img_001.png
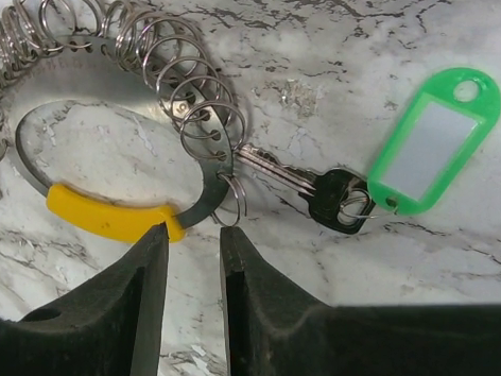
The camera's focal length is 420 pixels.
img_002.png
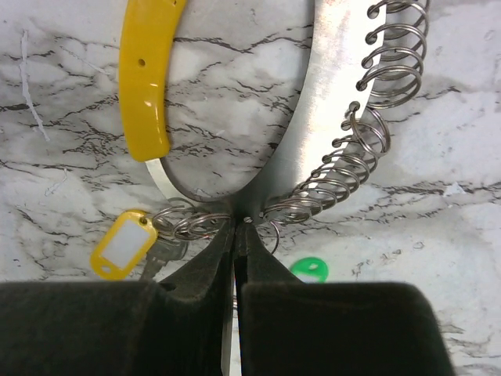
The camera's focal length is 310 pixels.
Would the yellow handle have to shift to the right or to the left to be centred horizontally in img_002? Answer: right
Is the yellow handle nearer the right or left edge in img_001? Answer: left
